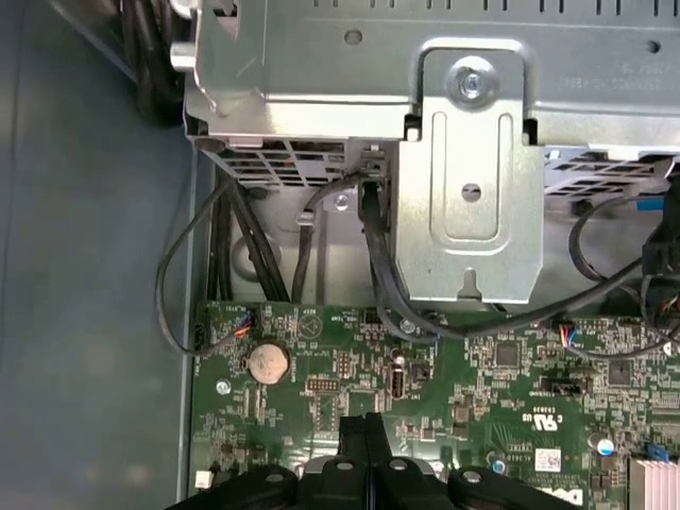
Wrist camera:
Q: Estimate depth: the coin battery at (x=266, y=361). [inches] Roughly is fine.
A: Somewhere near 8 inches.
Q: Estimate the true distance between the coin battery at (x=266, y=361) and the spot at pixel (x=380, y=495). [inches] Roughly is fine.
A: It's about 5 inches.
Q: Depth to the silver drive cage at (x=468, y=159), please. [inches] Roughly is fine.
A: Roughly 5 inches from the viewpoint.
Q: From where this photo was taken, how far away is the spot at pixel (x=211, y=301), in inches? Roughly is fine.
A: Around 9 inches.
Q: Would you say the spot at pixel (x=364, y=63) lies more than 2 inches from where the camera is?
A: yes
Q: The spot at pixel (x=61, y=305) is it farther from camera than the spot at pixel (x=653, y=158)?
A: no
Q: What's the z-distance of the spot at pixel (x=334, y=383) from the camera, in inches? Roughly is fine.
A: Depth: 9 inches.
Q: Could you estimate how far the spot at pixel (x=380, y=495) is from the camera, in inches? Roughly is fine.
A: Depth: 4 inches.
